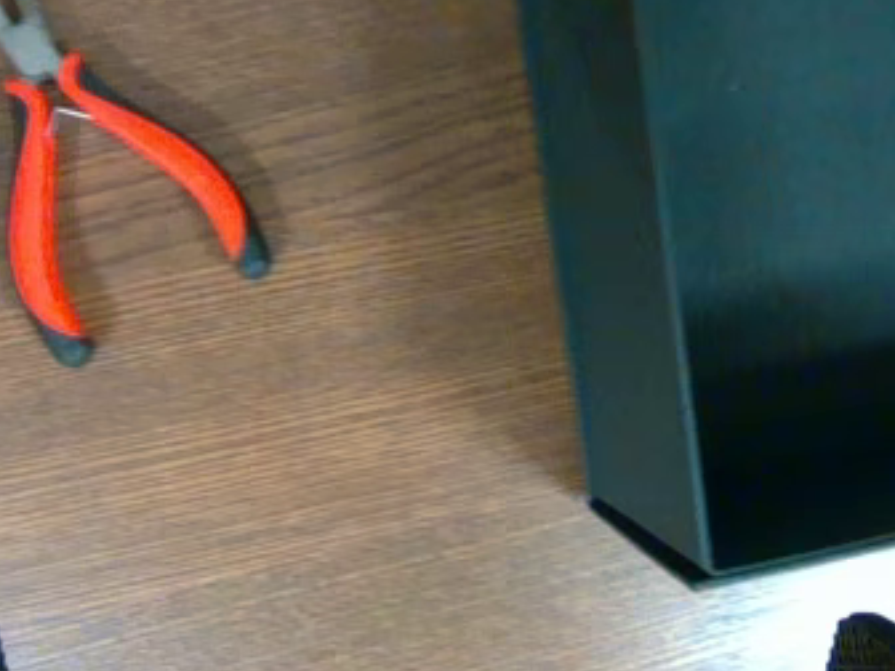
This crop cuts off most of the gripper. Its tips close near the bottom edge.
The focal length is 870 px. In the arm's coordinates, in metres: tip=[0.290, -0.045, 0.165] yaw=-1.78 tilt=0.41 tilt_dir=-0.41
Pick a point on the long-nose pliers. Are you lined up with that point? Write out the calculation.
Long-nose pliers: at (51, 67)
Going straight down, the gripper lands at: (367, 436)
Offset right in the picture ≈ -0.091 m
Offset up in the picture ≈ 0.106 m
Picture right, in the arm's axes = (cos(yaw), sin(yaw)) = (cos(-1.78), sin(-1.78)) = (-0.208, -0.978)
Picture up, in the arm's axes = (-sin(yaw), cos(yaw)) = (0.978, -0.208)
Move = offset right · picture right + offset up · picture up = -0.091 · (-0.208, -0.978) + 0.106 · (0.978, -0.208) = (0.123, 0.067) m
Target = tip + move = (0.290, -0.045) + (0.123, 0.067) = (0.413, 0.022) m
Distance to move = √(0.123² + 0.067²) = 0.140 m
Lined up (within 0.02 m)? 0.140 ≥ 0.02, so no
